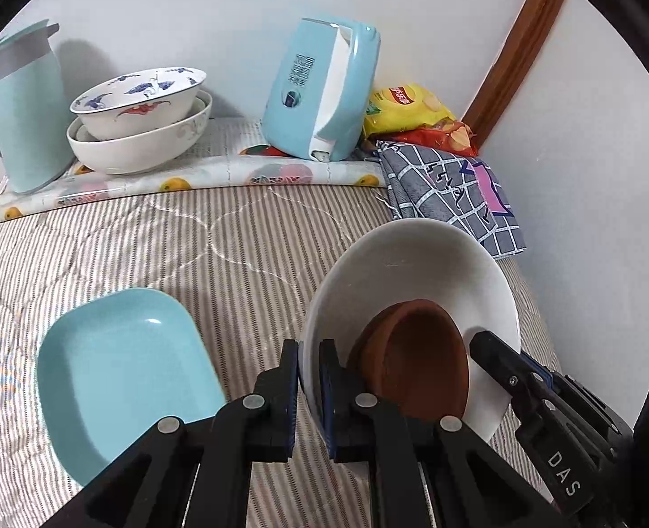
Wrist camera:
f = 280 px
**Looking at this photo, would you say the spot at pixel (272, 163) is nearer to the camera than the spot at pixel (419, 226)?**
nope

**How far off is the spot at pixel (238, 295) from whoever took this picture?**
The spot at pixel (238, 295) sits 23.6 cm from the camera.

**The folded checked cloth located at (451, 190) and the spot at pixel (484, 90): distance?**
Between the folded checked cloth located at (451, 190) and the spot at pixel (484, 90), the distance is 37.7 cm.

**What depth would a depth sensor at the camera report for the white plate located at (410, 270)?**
The estimated depth of the white plate located at (410, 270) from the camera is 14.4 cm.

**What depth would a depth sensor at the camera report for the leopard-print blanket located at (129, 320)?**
The camera can't see the leopard-print blanket from here.

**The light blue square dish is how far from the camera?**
The light blue square dish lies at roughly 15.6 cm from the camera.

